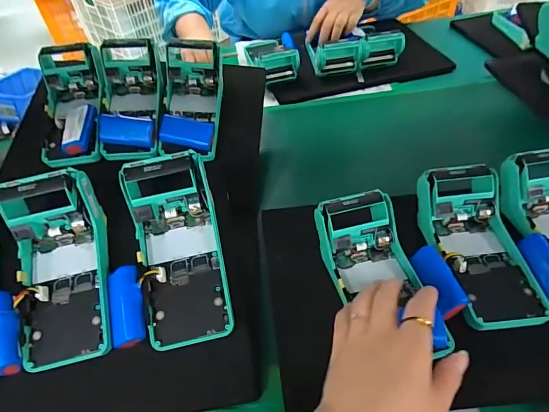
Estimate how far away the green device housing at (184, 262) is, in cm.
35.5
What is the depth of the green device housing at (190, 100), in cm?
51.6
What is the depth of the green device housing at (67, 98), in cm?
51.7
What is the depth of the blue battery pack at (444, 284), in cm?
36.6
